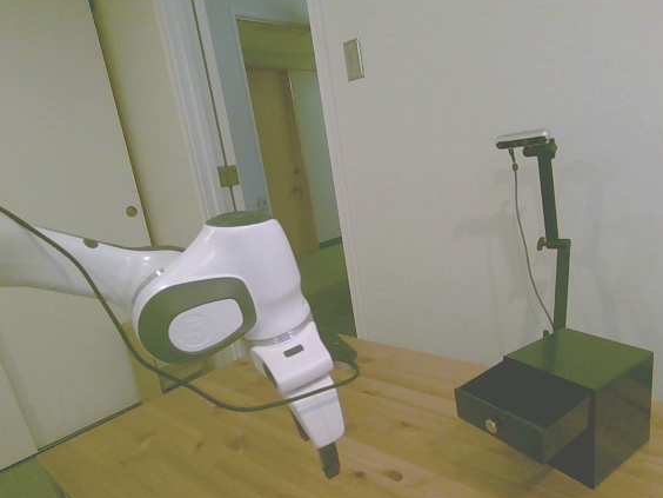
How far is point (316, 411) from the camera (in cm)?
49.5
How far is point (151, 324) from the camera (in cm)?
43.1
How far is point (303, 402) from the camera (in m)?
0.49
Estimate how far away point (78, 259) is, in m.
0.48
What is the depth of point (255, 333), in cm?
50.7
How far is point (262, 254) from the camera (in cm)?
47.5
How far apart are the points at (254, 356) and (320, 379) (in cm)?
8.0
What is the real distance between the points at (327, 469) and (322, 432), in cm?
11.0
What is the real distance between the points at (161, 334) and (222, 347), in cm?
5.9
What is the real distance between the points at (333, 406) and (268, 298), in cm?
13.6
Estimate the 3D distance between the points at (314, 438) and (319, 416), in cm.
2.6
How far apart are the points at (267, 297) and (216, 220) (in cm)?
9.3
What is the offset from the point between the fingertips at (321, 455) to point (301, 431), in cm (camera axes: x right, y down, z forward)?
-3.1, -2.5, 2.3
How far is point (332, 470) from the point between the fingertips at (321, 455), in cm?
5.1
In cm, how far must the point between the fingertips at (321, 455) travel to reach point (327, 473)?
5.1
